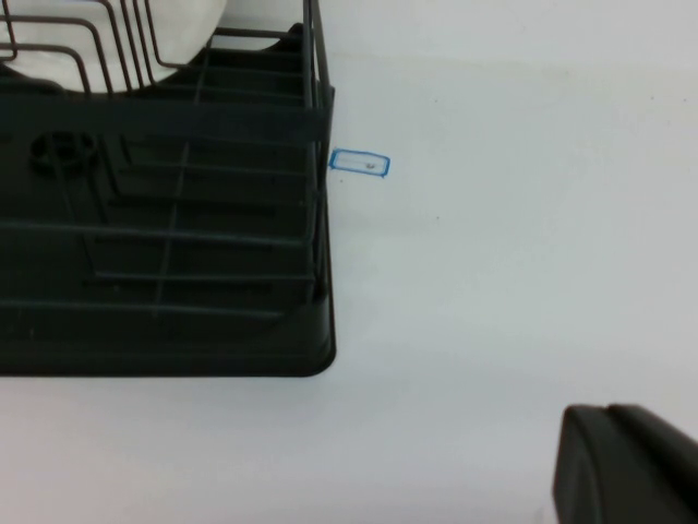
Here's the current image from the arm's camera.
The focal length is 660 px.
Query: Which sits in front relative to the camera, point column 613, row 128 or point column 641, row 438? Answer in JSON.
Result: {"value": "point column 641, row 438"}
Query: what depth is point column 331, row 423 at
In mm, please. Answer in JSON.
Result: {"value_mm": 279}
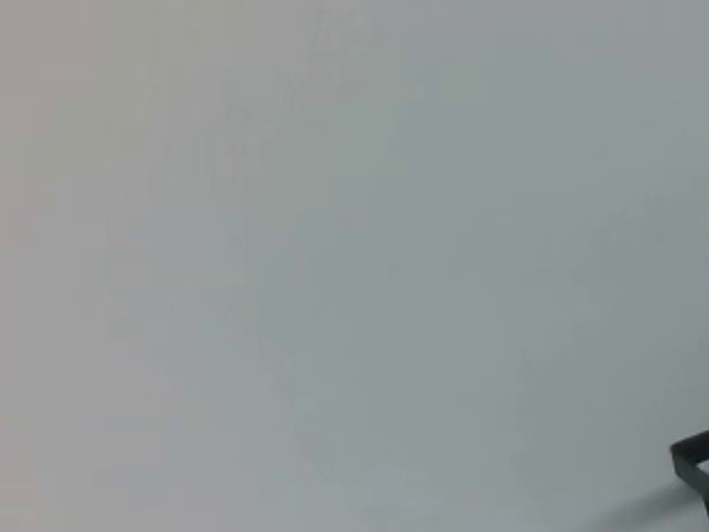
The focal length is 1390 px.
Query: what depth is point column 500, row 104 at
In mm, please. Answer in JSON.
Result: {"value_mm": 530}
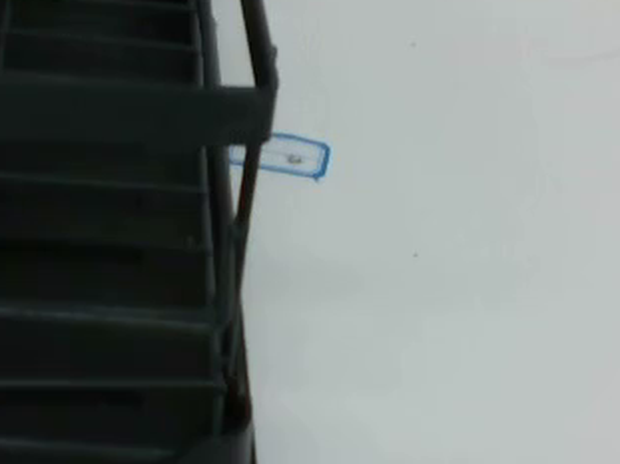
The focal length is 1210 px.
Query: what depth is point column 417, row 435 at
In mm, please. Answer in JSON.
Result: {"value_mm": 331}
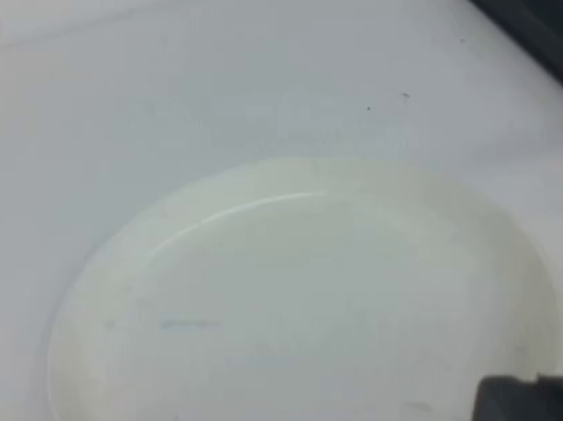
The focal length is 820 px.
Query: what depth is point column 249, row 178 at
In mm, please. Answer in JSON.
Result: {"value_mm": 402}
